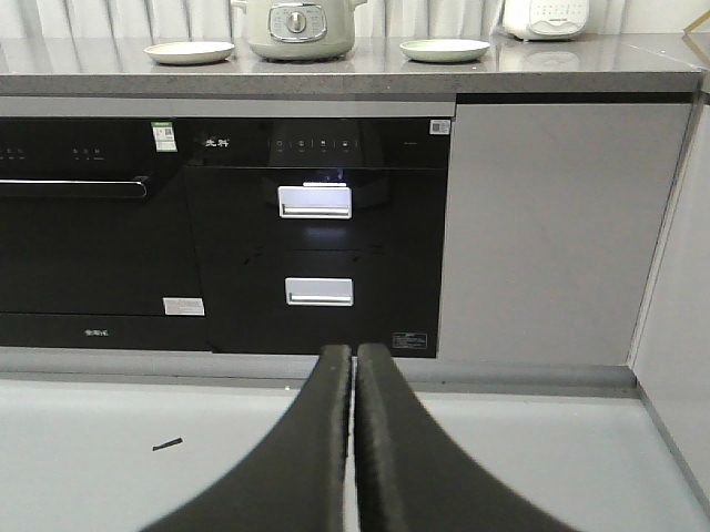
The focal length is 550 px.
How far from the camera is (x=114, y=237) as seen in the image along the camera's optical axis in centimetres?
130.1

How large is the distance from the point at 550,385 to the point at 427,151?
2.347 feet

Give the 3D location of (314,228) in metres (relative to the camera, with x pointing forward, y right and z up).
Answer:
(1.263, -0.092, 0.047)

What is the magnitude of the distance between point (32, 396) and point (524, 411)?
1.27 m

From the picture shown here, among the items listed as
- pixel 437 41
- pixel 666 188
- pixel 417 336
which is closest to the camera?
pixel 666 188

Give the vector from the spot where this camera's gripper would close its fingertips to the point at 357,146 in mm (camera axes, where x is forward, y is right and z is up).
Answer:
(1045, 7, 248)

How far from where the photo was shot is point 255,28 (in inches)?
46.91

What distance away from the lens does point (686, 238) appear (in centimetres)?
110.5

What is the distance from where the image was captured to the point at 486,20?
160.4cm

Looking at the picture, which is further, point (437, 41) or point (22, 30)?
point (22, 30)

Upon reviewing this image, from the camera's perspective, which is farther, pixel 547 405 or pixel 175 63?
pixel 547 405

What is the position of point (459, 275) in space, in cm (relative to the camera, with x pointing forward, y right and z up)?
(129.1, 24.7, -6.1)

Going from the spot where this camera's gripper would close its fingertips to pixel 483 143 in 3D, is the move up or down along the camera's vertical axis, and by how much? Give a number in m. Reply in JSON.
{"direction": "up", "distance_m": 0.249}

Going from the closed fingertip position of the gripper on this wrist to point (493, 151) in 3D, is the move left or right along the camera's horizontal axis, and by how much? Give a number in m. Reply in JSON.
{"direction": "right", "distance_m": 0.288}

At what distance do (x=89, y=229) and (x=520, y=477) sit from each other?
1.12 metres

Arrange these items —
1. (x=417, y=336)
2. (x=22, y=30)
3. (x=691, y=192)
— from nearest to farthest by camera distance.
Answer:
(x=691, y=192)
(x=417, y=336)
(x=22, y=30)

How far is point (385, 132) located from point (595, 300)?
0.64 meters

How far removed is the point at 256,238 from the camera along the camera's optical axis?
128.4 cm

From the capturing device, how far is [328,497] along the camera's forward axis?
0.07 metres

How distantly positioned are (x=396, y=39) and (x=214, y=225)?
30.08 inches

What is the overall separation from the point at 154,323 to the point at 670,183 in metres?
1.24

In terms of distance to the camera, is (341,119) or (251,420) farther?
(251,420)

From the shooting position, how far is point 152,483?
1.21 meters

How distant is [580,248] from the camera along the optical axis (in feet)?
4.05

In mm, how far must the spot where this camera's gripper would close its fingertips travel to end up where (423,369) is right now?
1357

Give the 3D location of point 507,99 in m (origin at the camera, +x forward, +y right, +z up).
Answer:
(1.095, 0.303, 0.299)

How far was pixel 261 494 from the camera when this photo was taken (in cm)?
6.5
